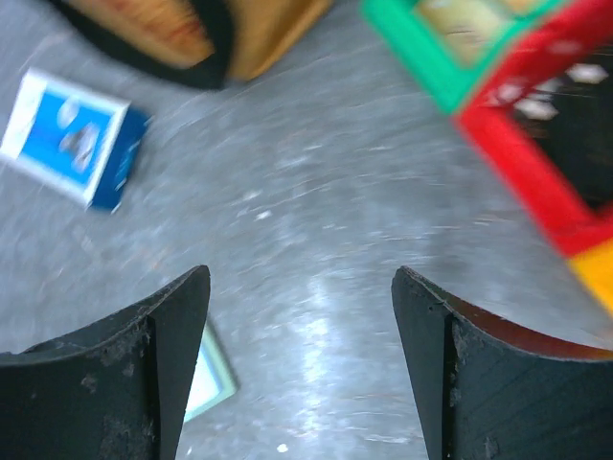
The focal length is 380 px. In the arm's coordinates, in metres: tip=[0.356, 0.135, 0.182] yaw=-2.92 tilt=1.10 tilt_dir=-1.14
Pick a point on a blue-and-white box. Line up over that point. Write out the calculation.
Blue-and-white box: at (73, 136)
Going straight down, the gripper lands at: (378, 285)
Offset right in the picture ≈ -0.328 m
Offset up in the picture ≈ 0.171 m
Picture right, in the arm's axes = (cos(yaw), sin(yaw)) = (cos(-2.92), sin(-2.92)) = (-0.976, -0.220)
Picture up, in the arm's axes = (-sin(yaw), cos(yaw)) = (0.220, -0.976)
Move = offset right · picture right + offset up · picture up = -0.328 · (-0.976, -0.220) + 0.171 · (0.220, -0.976) = (0.358, -0.095) m
New position = tip + move = (0.356, 0.135) + (0.358, -0.095) = (0.714, 0.040) m
Distance to move = √(0.358² + (-0.095)²) = 0.370 m
Already lined up (within 0.02 m)? 0.370 ≥ 0.02, so no
